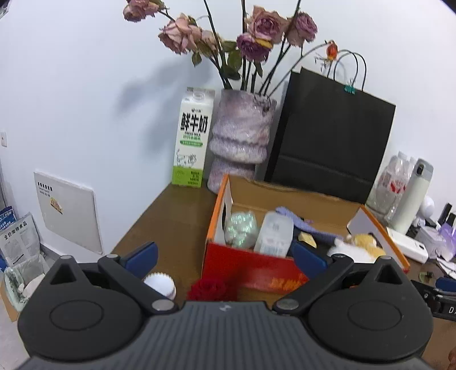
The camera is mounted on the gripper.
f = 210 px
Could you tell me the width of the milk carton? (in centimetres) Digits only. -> 7.3
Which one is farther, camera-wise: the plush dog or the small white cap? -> plush dog
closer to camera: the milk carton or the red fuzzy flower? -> red fuzzy flower
